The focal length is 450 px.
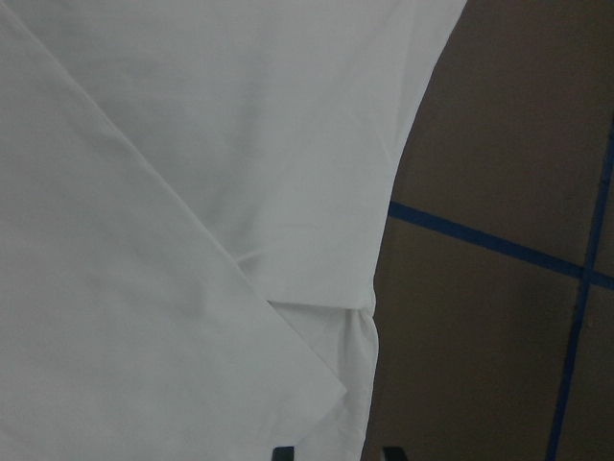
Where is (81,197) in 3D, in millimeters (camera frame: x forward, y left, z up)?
(224, 114, 18)

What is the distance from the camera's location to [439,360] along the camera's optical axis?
0.30 meters

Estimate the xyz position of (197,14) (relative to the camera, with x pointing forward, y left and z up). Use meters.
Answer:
(0.247, 0.061, 0.121)

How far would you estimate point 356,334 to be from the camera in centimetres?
26.9

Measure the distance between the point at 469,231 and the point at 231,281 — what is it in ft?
0.55

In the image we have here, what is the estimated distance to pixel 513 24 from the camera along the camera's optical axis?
325mm

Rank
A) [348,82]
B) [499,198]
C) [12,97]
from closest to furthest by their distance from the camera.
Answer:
[12,97] < [348,82] < [499,198]

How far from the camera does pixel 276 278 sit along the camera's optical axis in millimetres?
255

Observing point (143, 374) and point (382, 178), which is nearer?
point (143, 374)

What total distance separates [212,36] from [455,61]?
166mm

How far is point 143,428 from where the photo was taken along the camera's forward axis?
0.23 m

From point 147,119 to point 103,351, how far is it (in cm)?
12.2

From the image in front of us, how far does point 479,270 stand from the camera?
310 millimetres

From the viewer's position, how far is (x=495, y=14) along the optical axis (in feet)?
1.05

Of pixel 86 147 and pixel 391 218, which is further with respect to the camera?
pixel 391 218

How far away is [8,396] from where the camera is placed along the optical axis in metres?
0.21

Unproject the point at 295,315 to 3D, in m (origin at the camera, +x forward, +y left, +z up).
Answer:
(0.259, 0.007, -0.048)

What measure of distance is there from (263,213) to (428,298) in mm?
125

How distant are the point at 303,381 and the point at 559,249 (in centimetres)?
21.9

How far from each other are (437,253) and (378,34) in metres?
0.15

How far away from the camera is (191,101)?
244mm

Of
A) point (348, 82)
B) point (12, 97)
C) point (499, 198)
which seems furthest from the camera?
point (499, 198)

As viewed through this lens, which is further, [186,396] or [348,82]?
[348,82]
